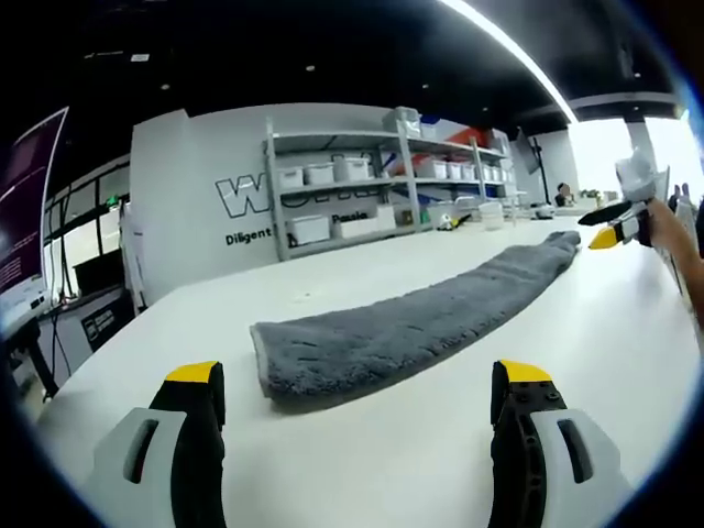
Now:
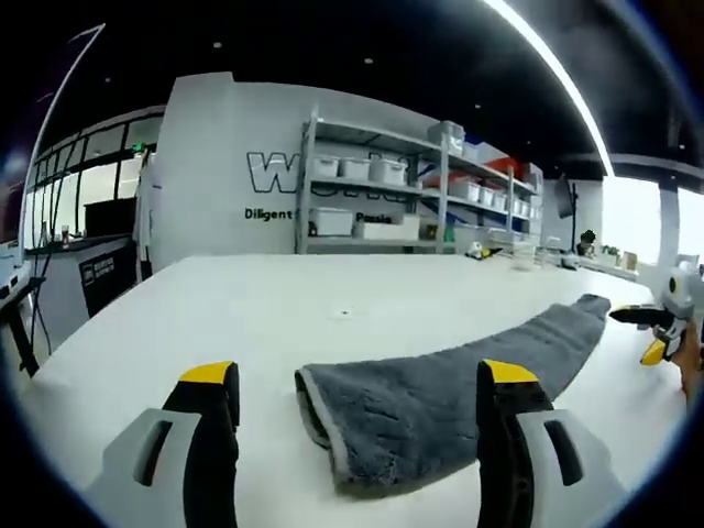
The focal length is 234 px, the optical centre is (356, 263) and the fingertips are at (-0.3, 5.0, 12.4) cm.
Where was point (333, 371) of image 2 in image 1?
[277, 324]
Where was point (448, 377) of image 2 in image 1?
[376, 318]
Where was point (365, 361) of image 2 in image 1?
[307, 317]
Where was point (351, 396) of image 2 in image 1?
[285, 336]
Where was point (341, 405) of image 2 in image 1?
[276, 342]
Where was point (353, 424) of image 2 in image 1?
[280, 352]
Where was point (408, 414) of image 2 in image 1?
[330, 343]
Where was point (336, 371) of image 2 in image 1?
[279, 324]
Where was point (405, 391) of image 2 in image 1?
[333, 329]
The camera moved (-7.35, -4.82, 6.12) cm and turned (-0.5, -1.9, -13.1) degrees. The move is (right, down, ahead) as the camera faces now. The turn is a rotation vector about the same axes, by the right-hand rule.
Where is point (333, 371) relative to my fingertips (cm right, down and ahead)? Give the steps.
Match in image 1: (277, 324)
Lens distortion: too large to triangulate
Depth by eye ≈ 18.8 cm
Right of the camera ≈ -2.1 cm
Down from the camera ≈ 9.4 cm
Offset = (right, down, depth) − fingertips = (-2.1, 9.4, 18.8) − (-0.3, 5.0, 12.4) = (-1.8, 4.4, 6.4) cm
Between the fingers? no
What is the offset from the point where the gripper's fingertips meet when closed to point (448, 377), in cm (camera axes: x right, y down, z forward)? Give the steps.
Match in image 1: (376, 318)
Lens distortion: too large to triangulate
Depth by eye ≈ 20.1 cm
Right of the camera ≈ 9.2 cm
Down from the camera ≈ 11.5 cm
Offset = (right, down, depth) − fingertips = (9.2, 11.5, 20.1) − (-0.3, 5.0, 12.4) = (9.5, 6.5, 7.7) cm
Between the fingers? no
